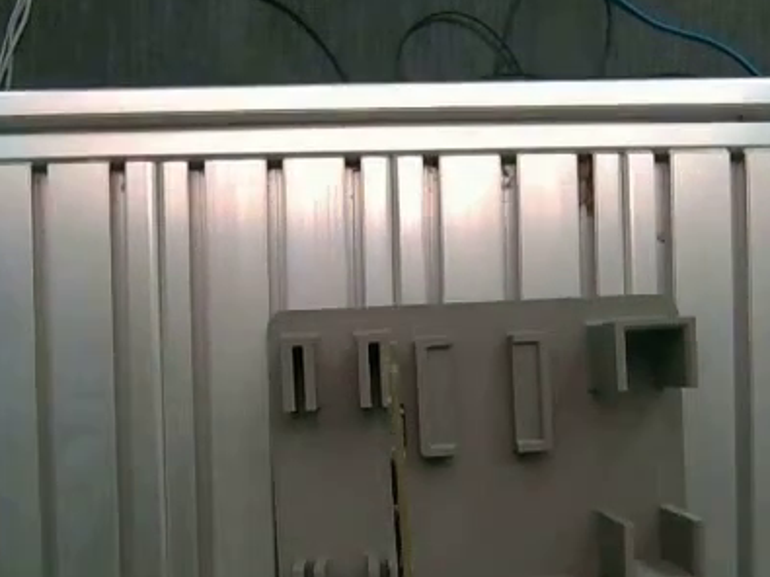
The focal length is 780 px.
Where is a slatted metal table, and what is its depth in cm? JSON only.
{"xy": [96, 488], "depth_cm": 39.0}
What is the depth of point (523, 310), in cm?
38.6
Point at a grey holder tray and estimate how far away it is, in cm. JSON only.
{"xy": [478, 529], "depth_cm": 38.7}
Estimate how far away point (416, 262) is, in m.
0.393
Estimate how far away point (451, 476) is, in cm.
38.6
